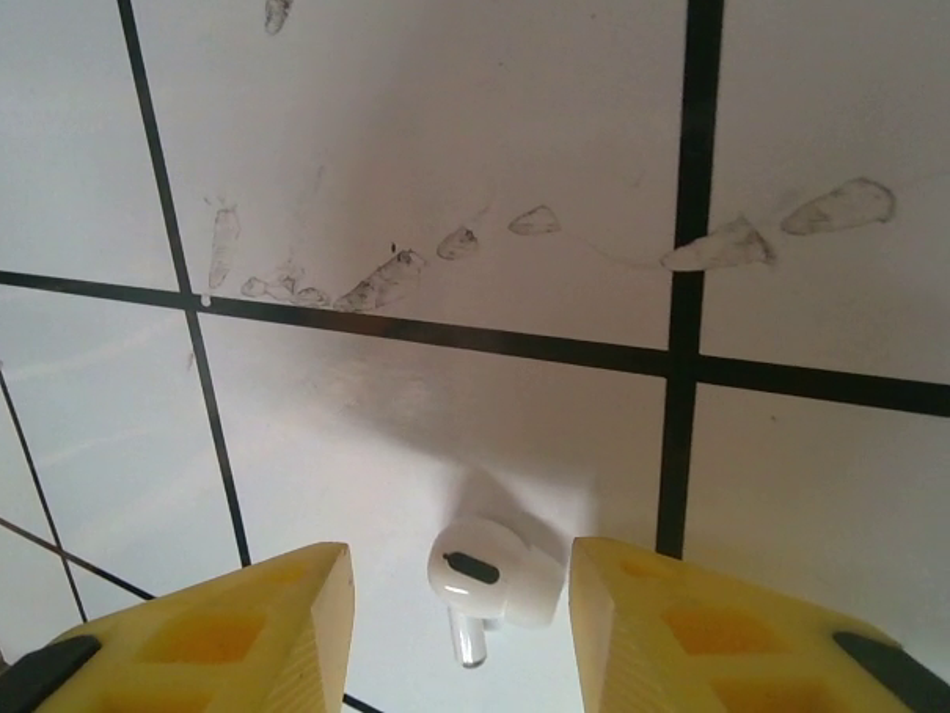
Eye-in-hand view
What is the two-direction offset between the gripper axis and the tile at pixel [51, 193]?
0.095 metres left, 0.039 metres up
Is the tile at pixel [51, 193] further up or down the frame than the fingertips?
up
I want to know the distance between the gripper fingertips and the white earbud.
0.009 metres
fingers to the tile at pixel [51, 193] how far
0.128 metres
